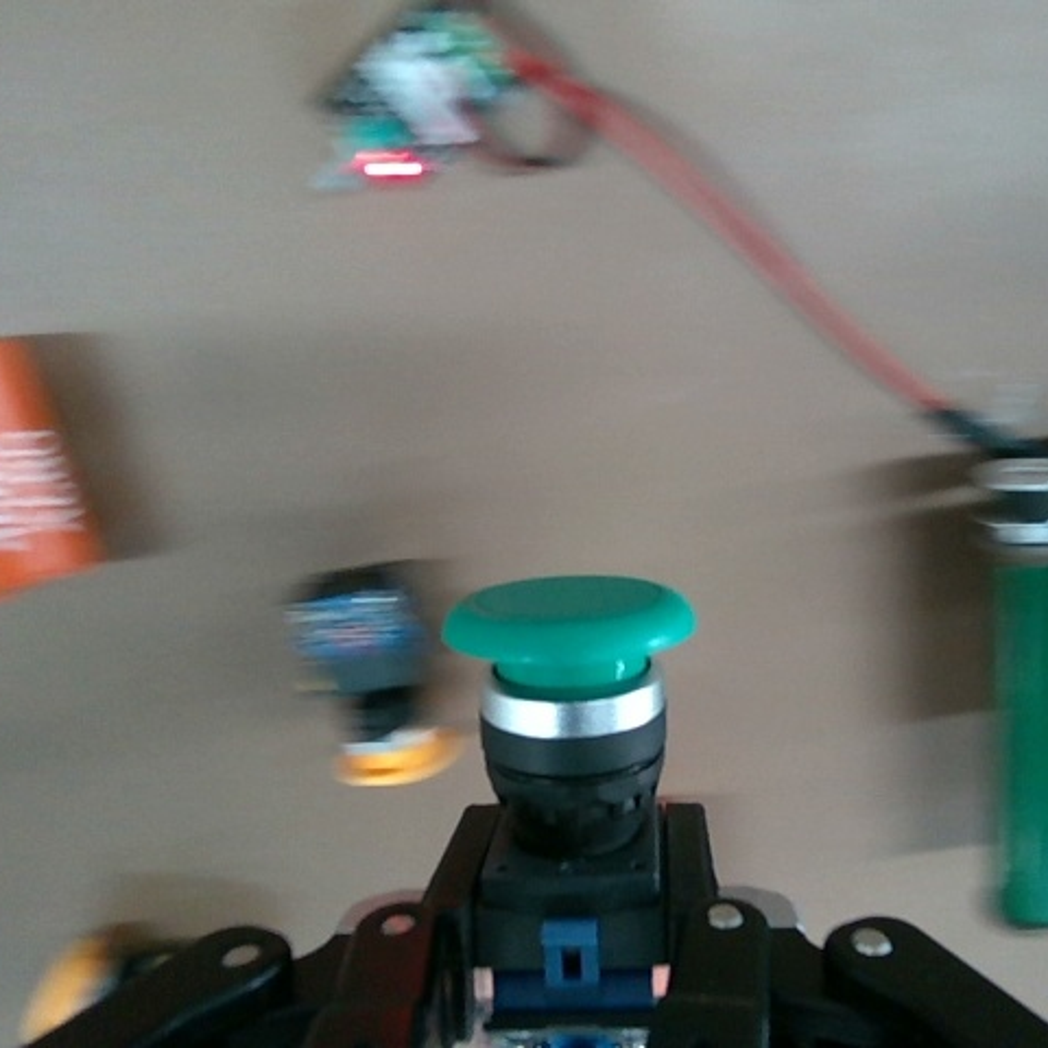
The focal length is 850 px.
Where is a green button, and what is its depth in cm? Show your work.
Pixel: (566, 634)
Edges: (444, 637), (684, 637)
Size in the image = 684 - 444 = 240 px
True size ~ 3.7 cm
Distance from the camera = focal length * true size / size in the image = 850 * 3.7 / 240 = 13.1 cm
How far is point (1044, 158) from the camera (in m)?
0.28
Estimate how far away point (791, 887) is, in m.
0.39
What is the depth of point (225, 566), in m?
0.32
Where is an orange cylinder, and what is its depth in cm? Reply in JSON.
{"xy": [12, 525], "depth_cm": 27.2}
